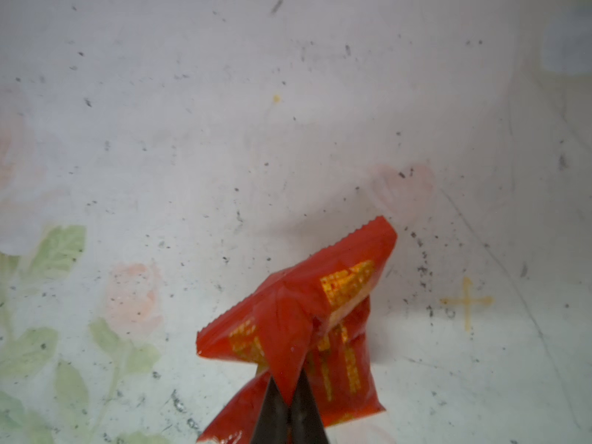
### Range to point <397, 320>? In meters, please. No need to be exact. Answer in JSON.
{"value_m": 0.14}

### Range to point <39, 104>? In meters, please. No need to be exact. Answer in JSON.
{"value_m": 0.17}

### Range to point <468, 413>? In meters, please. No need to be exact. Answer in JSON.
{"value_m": 0.13}

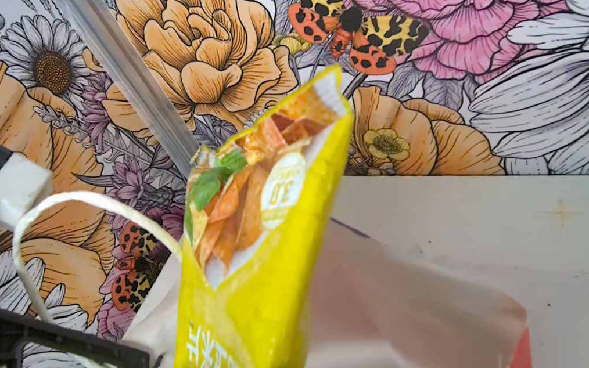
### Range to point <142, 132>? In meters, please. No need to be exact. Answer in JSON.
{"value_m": 0.64}

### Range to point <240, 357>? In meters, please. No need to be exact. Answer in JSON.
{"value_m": 0.09}

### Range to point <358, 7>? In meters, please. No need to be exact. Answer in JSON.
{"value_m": 0.43}

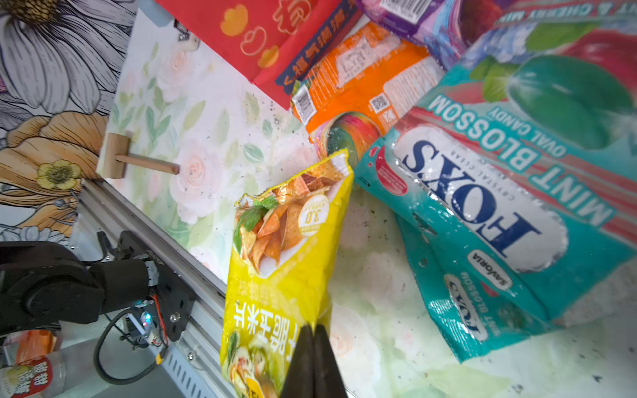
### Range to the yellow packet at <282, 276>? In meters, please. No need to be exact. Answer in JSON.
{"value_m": 0.11}

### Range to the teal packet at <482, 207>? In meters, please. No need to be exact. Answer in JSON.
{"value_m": 0.12}

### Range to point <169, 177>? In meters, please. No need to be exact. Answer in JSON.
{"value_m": 0.34}

